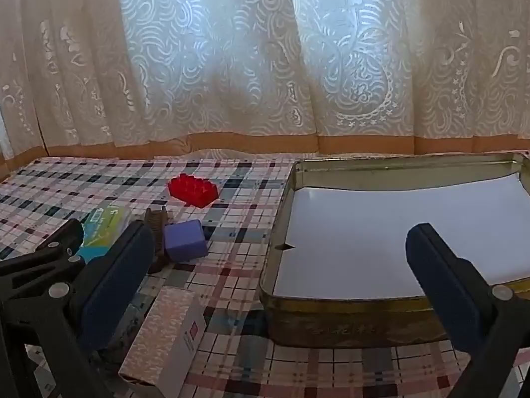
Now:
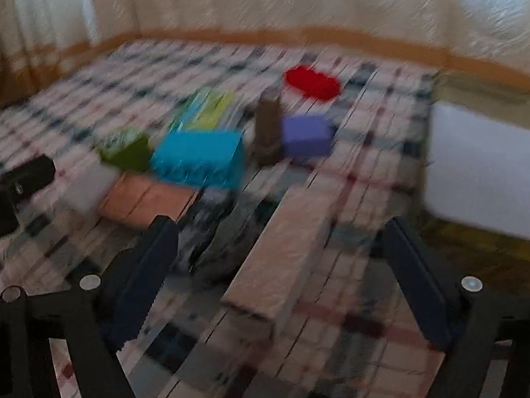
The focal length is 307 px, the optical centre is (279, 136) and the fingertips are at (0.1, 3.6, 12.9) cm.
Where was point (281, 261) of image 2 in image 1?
[157, 343]
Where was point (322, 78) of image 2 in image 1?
[201, 184]
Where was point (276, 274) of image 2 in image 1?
[154, 353]
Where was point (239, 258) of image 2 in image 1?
[130, 344]
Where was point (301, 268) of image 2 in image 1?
[172, 348]
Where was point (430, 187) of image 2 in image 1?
[280, 271]
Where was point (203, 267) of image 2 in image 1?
[108, 354]
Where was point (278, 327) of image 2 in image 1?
[169, 393]
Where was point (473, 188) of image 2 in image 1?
[332, 260]
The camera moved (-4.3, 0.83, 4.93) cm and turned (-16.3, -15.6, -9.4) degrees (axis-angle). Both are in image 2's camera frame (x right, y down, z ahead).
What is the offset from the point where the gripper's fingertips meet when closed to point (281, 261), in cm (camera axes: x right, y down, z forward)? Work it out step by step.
Same point in image 1: (157, 343)
Lens distortion: too large to triangulate
Estimated depth ~ 12.9 cm
Right of the camera ~ 0.1 cm
Down from the camera ~ 5.6 cm
From the fingertips = (right, down, depth) - fingertips = (0.1, 5.6, 12.9) - (0.1, 3.6, 12.9) = (0.0, 2.0, 0.0) cm
Would the fingertips close on that exact spot? no
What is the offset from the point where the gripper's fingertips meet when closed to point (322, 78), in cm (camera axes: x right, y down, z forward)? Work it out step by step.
Same point in image 1: (201, 184)
Lens distortion: too large to triangulate
Estimated depth ~ 33.2 cm
Right of the camera ~ 4.8 cm
Down from the camera ~ -6.4 cm
From the fingertips = (right, down, depth) - fingertips = (4.8, -6.4, 33.2) - (0.1, 3.6, 12.9) = (4.7, -10.0, 20.3) cm
Would the fingertips close on that exact spot? no
